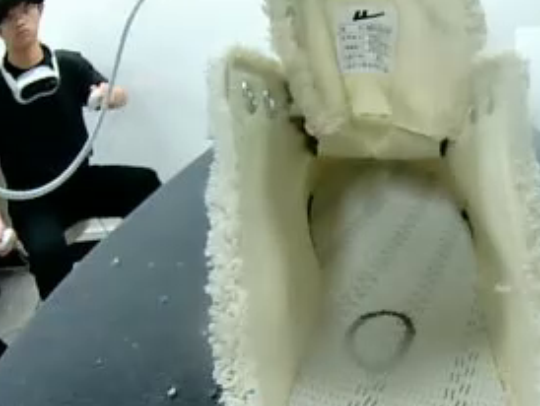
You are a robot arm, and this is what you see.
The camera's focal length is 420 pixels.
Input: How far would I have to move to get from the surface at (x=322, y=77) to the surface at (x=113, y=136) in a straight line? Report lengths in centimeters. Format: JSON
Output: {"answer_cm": 177}
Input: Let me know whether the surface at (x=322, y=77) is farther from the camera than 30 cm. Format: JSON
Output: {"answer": false}
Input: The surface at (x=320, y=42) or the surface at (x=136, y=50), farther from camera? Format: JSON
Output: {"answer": "surface at (x=136, y=50)"}
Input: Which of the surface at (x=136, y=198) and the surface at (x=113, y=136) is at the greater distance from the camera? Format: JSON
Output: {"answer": "surface at (x=113, y=136)"}
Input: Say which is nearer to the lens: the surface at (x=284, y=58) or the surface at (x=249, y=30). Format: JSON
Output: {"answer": "surface at (x=284, y=58)"}
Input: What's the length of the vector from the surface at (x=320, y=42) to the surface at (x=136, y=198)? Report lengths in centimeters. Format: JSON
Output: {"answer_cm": 121}
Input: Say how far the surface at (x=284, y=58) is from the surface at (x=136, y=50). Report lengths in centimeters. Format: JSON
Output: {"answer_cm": 164}
